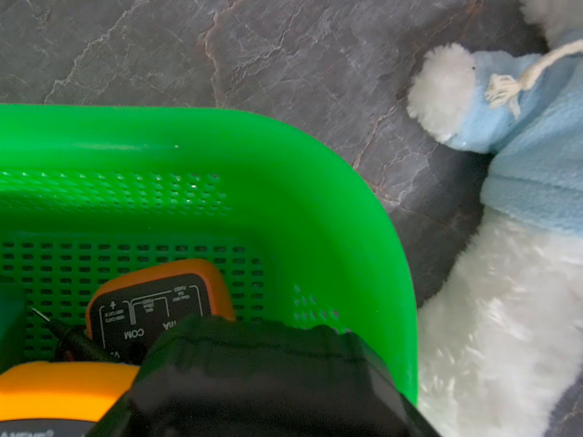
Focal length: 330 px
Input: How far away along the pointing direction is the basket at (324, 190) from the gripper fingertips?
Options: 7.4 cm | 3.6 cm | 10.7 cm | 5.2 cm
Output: 3.6 cm
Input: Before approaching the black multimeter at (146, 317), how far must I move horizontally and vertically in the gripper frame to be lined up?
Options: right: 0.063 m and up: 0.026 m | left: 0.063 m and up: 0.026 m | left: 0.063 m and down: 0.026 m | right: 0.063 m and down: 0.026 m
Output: left: 0.063 m and down: 0.026 m
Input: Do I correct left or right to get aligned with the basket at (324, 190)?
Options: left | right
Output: right
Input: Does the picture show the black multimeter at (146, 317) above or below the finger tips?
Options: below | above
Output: above
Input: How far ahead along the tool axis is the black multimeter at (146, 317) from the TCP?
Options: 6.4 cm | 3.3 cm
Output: 6.4 cm
